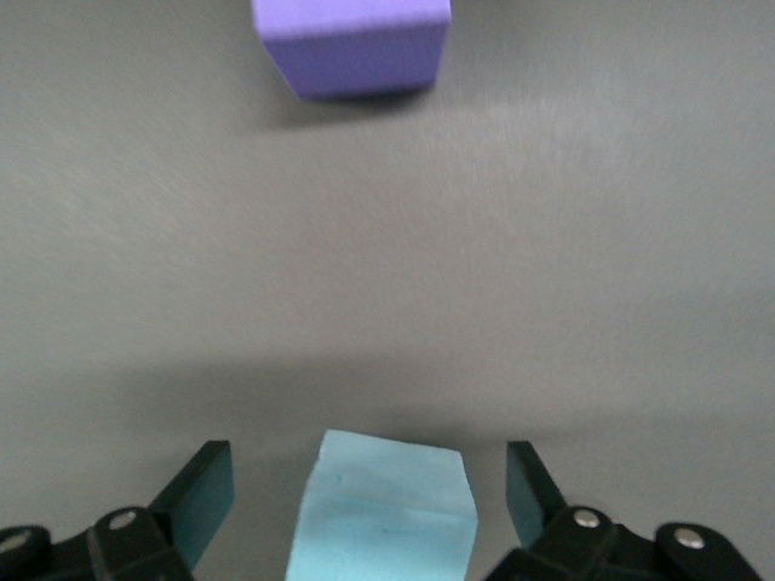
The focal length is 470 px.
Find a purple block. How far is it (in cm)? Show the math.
Position in the image: (351, 42)
Endpoints: (265, 50), (442, 50)
Apparent size = 442 - 265 = 177 px
Actual size ~ 6.5 cm
Depth = focal length * actual size / apparent size = 470 * 6.5 / 177 = 17.3 cm
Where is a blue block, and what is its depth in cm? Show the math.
Position in the image: (388, 517)
Endpoints: (301, 503), (474, 534)
Apparent size = sqrt((474 - 301)**2 + (534 - 503)**2) = 176 px
Actual size ~ 5.9 cm
Depth = focal length * actual size / apparent size = 470 * 5.9 / 176 = 15.8 cm
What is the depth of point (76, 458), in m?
0.220
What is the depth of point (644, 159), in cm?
20.9
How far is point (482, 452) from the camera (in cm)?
21.8
